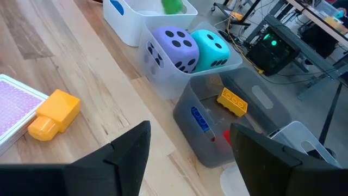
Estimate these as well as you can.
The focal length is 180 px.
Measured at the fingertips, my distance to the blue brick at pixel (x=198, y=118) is 154mm.
